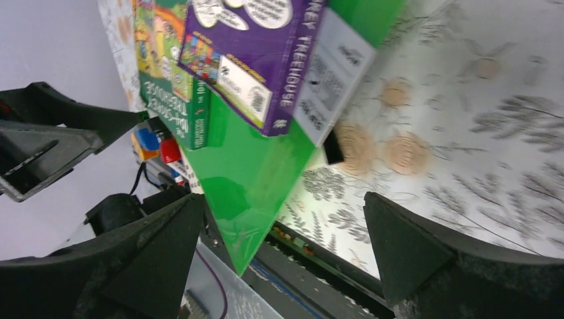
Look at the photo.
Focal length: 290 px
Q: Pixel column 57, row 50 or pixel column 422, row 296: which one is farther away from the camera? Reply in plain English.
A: As for pixel column 57, row 50 and pixel column 422, row 296, the farther away is pixel column 57, row 50.
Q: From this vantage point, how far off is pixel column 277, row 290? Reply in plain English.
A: The camera sees pixel column 277, row 290 at a depth of 37.8 cm.
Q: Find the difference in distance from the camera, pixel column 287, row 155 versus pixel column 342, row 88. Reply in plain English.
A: Taking pixel column 342, row 88 as the reference, pixel column 287, row 155 is farther away by 5.9 cm.
